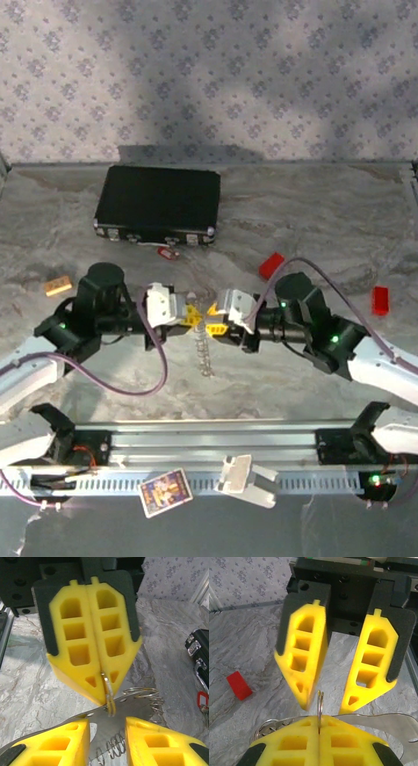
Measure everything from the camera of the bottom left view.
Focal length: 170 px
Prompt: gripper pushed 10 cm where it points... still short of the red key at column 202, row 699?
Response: yes

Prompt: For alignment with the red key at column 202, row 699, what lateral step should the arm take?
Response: I need to move sideways to line up with the red key at column 202, row 699, and the move is 211 mm right.

